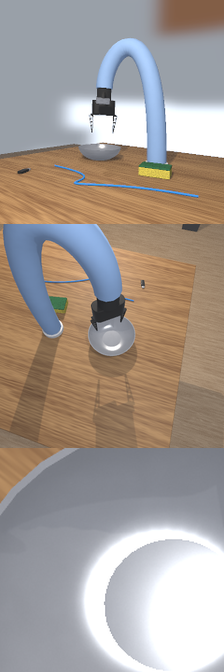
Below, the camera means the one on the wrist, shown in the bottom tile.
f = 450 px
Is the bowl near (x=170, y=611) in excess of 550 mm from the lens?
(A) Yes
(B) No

(B) No

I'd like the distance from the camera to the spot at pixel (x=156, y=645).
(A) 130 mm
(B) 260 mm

(B) 260 mm

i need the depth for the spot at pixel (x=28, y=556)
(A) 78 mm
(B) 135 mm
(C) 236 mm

(C) 236 mm

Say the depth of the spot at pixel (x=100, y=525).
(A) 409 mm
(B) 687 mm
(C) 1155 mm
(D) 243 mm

(D) 243 mm

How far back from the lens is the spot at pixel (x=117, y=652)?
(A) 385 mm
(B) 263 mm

(B) 263 mm

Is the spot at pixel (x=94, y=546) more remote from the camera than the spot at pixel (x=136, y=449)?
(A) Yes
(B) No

(A) Yes

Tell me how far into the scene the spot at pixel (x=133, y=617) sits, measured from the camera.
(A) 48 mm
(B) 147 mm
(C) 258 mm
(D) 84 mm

(C) 258 mm

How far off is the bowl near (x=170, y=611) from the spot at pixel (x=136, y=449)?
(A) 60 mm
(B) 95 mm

(B) 95 mm

